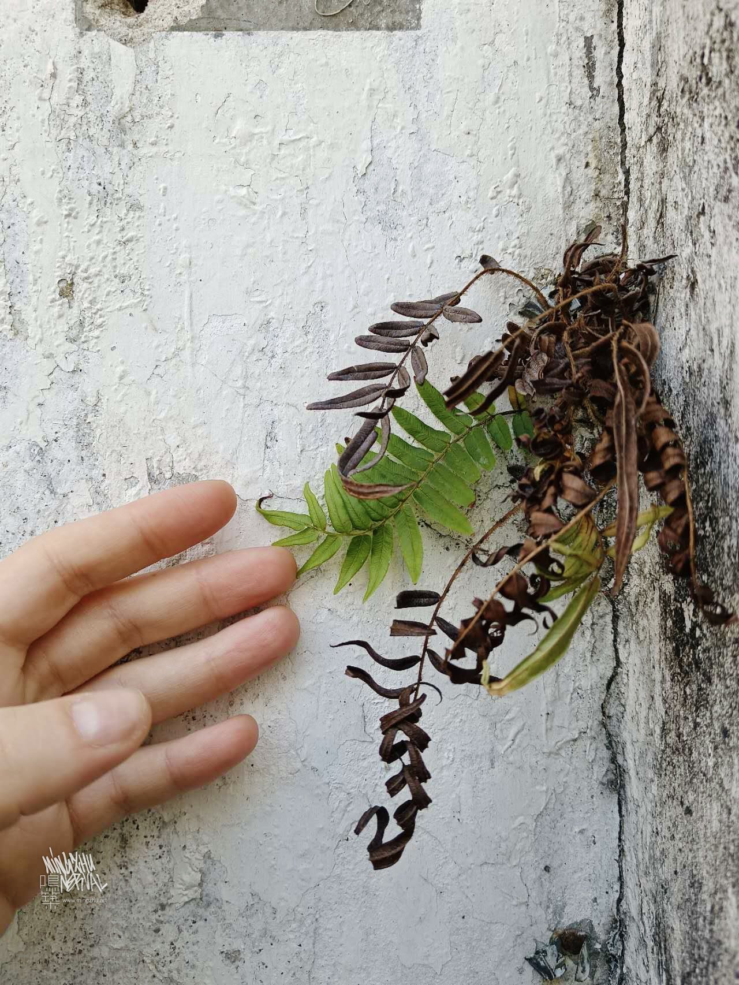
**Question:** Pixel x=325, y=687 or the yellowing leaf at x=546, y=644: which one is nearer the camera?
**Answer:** yellowing leaf at x=546, y=644

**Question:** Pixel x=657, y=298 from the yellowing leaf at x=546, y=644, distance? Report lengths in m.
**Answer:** 0.129

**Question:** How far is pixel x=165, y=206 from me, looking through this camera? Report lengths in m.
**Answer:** 0.351

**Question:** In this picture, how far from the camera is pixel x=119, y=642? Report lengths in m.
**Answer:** 0.339

